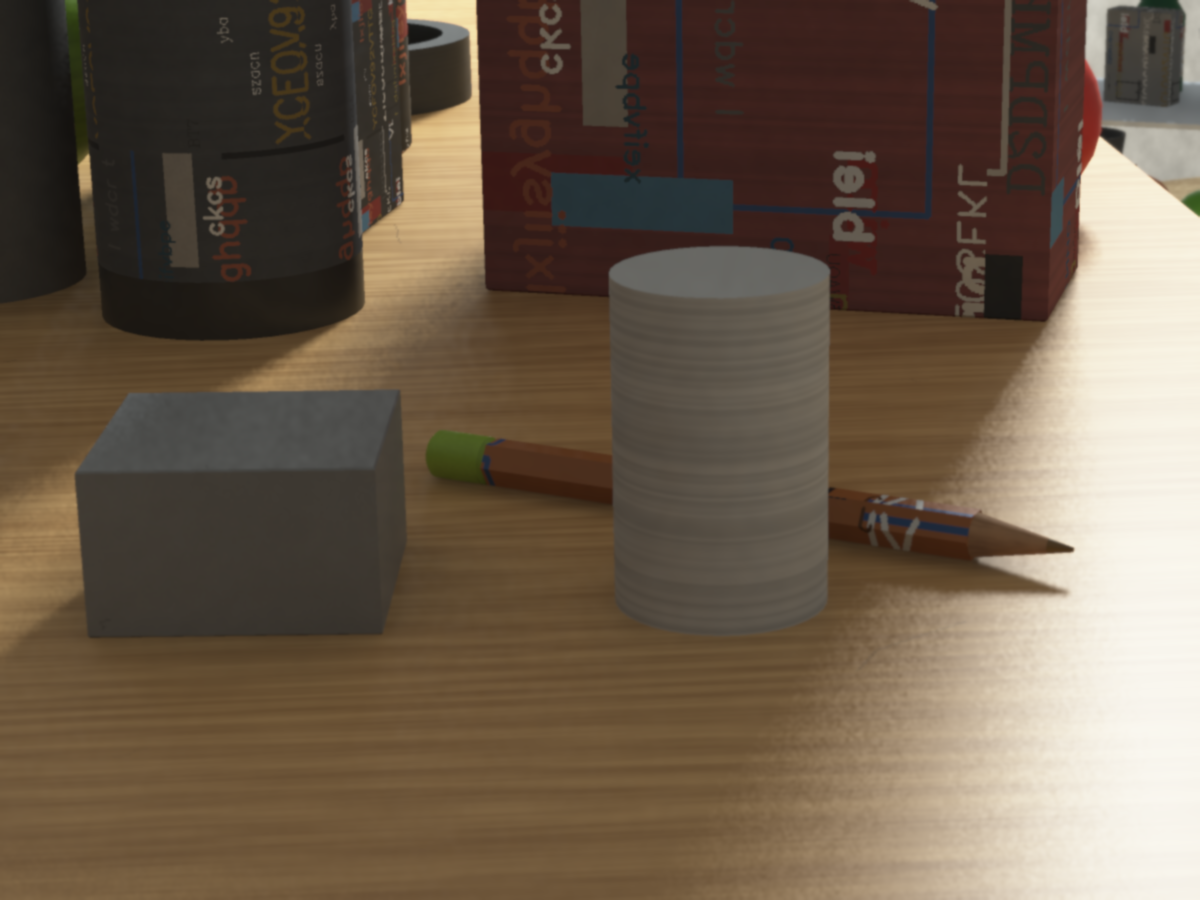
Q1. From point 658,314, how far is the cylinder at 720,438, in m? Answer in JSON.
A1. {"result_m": 0.024}

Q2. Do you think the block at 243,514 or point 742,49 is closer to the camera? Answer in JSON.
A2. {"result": "block at 243,514"}

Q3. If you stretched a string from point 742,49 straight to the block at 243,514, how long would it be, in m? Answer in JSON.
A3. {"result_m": 0.254}

